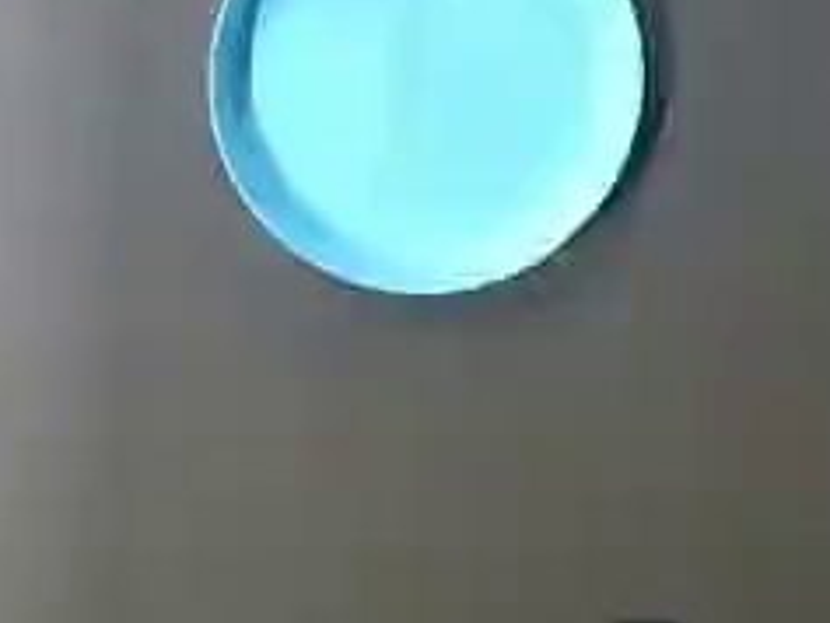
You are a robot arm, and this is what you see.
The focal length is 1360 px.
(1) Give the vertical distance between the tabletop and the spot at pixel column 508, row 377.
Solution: Its height is 0mm.
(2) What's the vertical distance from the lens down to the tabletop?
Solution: It's 591mm up.
